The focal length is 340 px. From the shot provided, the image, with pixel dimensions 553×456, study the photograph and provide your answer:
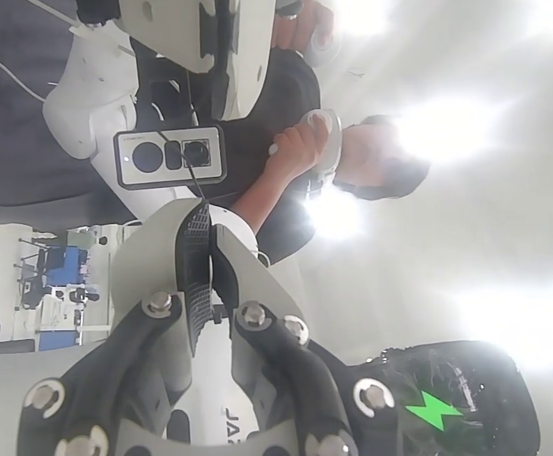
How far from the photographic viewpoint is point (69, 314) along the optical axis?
427.8 cm

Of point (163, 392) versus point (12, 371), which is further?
point (12, 371)

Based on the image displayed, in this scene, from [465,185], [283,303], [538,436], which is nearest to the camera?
[283,303]

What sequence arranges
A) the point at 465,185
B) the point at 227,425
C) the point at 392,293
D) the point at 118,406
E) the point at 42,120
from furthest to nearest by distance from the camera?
the point at 392,293
the point at 465,185
the point at 42,120
the point at 227,425
the point at 118,406

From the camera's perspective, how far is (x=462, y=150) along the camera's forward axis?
14.450ft

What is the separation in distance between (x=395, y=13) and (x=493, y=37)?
1.332 meters

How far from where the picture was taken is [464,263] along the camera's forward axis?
174.01 inches

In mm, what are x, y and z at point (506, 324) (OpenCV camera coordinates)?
(2595, 1092, 4147)

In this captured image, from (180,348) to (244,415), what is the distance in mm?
272

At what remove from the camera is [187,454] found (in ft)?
0.195

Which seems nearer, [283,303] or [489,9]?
[283,303]

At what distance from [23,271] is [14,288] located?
0.516 meters

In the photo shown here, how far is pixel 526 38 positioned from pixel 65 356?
16.236 feet

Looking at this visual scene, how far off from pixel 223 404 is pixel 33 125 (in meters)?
0.527

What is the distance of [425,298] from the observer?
4.655 metres

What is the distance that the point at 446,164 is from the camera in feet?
14.858

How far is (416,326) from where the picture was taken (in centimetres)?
468.6

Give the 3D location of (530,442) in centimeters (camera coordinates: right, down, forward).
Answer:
(28.7, 24.2, 39.9)

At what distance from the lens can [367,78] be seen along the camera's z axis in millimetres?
5174

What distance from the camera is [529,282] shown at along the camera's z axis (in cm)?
399.6

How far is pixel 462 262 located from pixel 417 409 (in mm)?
4517

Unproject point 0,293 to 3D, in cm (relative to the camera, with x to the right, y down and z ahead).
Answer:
(-294.7, 70.7, 305.4)

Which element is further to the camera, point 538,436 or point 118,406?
point 538,436
